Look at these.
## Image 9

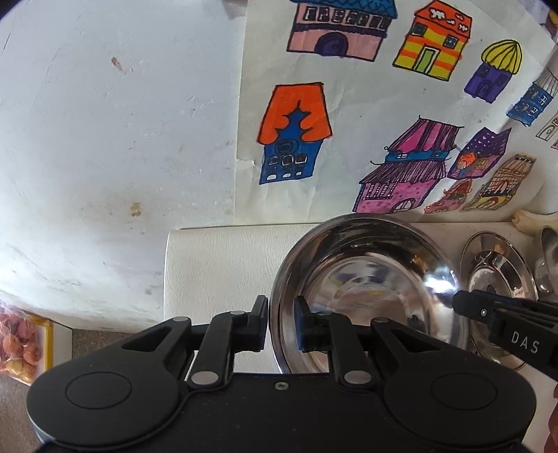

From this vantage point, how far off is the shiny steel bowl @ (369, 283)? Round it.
19 centimeters.
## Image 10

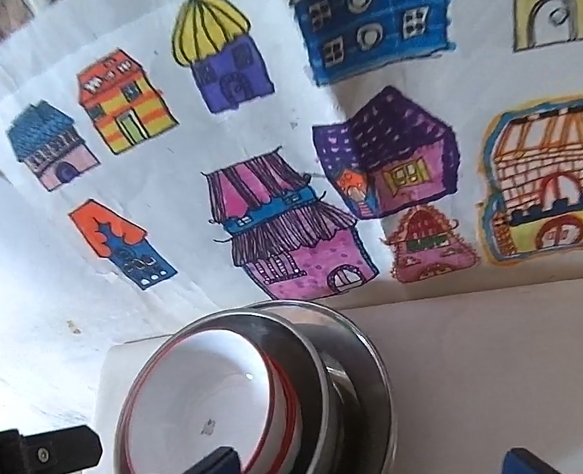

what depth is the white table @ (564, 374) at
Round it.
21 centimeters.
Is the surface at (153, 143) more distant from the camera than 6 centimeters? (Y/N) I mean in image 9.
Y.
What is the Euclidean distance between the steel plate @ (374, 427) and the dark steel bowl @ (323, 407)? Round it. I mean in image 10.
3 centimeters.
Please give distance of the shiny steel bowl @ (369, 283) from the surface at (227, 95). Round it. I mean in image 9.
16 centimeters.
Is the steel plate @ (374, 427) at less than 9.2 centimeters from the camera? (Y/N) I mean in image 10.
N.
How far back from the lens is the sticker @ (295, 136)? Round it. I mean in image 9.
15 centimeters.
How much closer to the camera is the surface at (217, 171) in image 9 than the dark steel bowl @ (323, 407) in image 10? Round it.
3 centimeters.
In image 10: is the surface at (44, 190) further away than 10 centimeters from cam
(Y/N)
Y.
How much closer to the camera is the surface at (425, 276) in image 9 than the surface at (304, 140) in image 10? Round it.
3 centimeters.
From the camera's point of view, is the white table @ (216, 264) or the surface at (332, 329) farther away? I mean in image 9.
The white table @ (216, 264).
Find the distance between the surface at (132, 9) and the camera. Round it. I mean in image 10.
17 centimeters.
